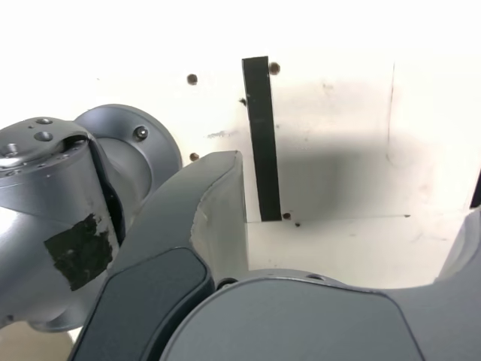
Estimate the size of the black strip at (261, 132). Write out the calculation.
True span: about 14.8 cm
Edge pixels: (255, 58), (270, 220)
Apparent span = sqrt((270 - 255)^2 + (220 - 58)^2) = 163 px
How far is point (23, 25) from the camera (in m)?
0.222
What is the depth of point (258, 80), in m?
0.227
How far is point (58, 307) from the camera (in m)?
0.176
